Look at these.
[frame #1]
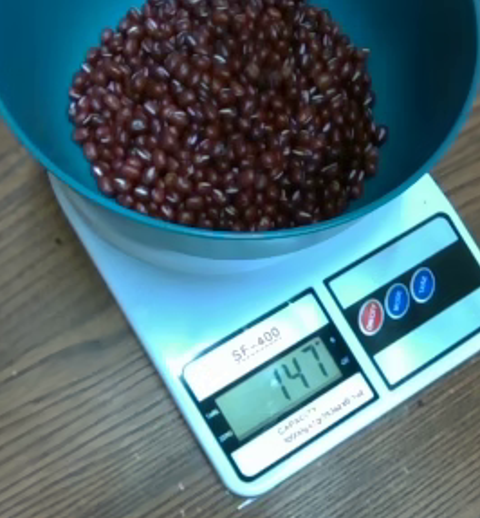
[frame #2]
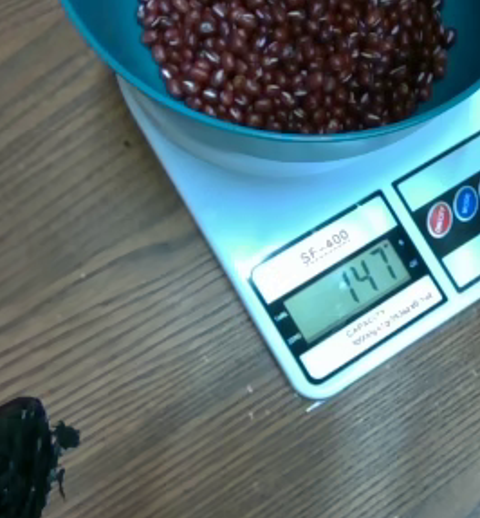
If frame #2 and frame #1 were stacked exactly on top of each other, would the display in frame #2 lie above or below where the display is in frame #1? above
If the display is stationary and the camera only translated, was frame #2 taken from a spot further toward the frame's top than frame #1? no
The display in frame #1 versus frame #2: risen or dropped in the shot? dropped
